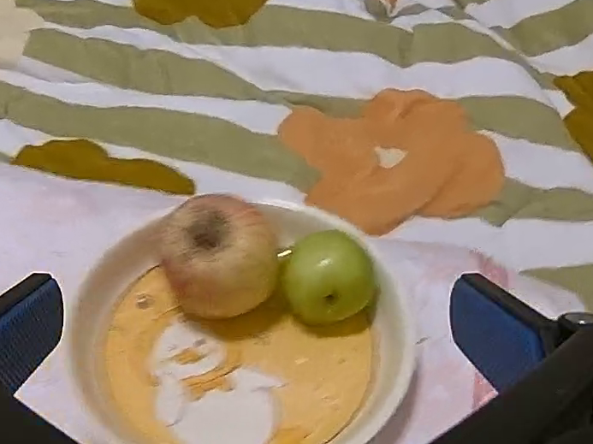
grip width for the green apple at pixel 325,274 (meters):
0.053
the green apple at pixel 325,274 depth estimate (meters):
0.351
the flowered striped quilt z distance from camera (meters):
0.822
